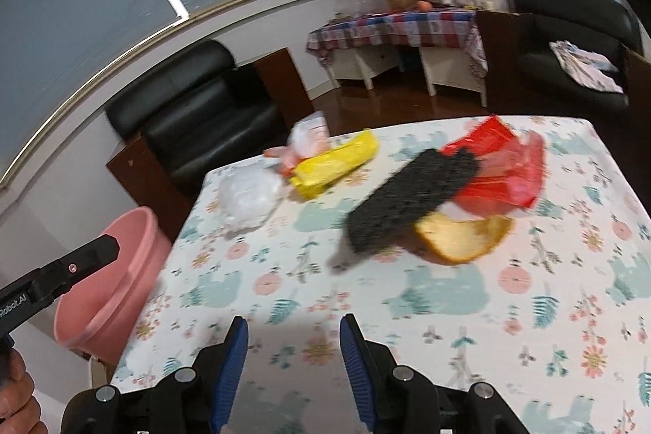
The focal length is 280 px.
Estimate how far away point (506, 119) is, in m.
0.208
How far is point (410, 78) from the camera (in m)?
1.570
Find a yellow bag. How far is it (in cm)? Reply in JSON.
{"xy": [313, 174], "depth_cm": 23.7}
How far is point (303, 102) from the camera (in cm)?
112.3
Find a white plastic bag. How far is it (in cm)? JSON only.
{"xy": [251, 192], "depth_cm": 24.1}
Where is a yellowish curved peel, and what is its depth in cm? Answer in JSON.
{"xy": [458, 241], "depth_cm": 16.0}
